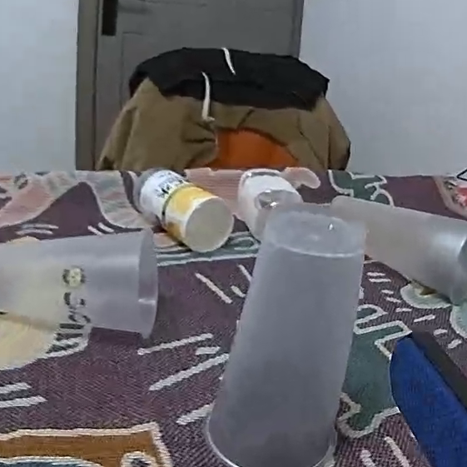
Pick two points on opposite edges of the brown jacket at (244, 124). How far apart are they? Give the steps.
Physical size ≈ 56.5 cm
Edge pixels: (114, 124), (340, 124)
Apparent size = 340 − 114 = 226 px
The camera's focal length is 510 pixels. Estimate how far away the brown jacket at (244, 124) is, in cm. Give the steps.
Distance = focal length × physical size ÷ apparent size = 510 × 56.5 ÷ 226 = 127.5 cm
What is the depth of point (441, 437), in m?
0.081
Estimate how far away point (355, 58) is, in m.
1.636
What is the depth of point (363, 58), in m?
1.584
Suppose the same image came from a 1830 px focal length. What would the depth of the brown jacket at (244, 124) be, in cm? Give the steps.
Distance = focal length × physical size ÷ apparent size = 1830 × 56.5 ÷ 226 = 457.5 cm
